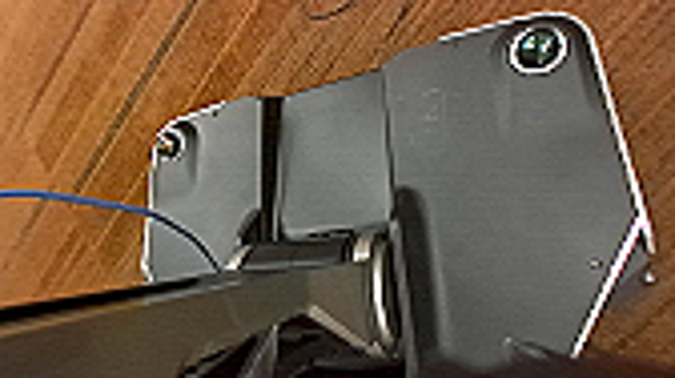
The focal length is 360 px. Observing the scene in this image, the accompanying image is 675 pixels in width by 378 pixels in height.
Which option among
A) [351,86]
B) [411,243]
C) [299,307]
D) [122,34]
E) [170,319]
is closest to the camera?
[170,319]

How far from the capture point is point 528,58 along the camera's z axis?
1.269ft

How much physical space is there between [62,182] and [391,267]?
116.5 cm

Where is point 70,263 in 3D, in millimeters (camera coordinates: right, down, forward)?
(-771, 216, 1050)

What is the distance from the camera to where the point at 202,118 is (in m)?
0.586

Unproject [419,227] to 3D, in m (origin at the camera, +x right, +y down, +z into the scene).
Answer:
(0.092, 0.042, 0.402)

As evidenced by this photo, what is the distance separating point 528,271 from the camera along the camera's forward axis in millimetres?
364

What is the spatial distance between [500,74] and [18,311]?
0.436 m

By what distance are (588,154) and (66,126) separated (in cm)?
133.5

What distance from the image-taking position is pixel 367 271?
1.061 feet

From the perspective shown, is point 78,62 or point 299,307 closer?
point 299,307

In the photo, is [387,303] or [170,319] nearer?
[170,319]

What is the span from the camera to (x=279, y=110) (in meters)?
0.563

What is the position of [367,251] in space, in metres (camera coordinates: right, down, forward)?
(0.029, 0.058, 0.338)

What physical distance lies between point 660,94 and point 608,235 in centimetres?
37.2

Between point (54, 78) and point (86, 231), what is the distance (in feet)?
1.728

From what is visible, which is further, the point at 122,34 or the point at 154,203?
the point at 122,34

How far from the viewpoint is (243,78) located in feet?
2.856

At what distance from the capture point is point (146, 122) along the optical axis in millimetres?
987

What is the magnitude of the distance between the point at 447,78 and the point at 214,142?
354 mm

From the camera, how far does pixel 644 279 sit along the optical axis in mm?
344

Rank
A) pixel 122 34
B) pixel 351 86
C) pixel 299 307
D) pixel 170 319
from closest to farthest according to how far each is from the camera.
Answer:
pixel 170 319
pixel 299 307
pixel 351 86
pixel 122 34

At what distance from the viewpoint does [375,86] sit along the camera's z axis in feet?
1.575
